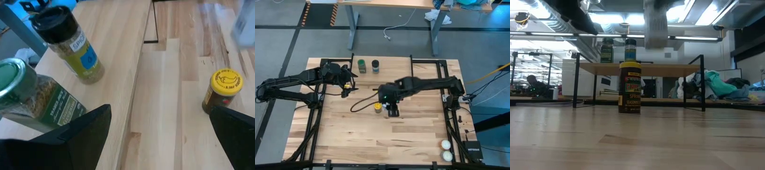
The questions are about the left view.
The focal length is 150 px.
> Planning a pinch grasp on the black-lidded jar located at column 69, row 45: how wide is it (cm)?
about 4.1cm
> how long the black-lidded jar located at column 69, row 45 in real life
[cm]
about 11.1cm
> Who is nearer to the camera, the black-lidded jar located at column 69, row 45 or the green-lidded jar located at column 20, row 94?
the green-lidded jar
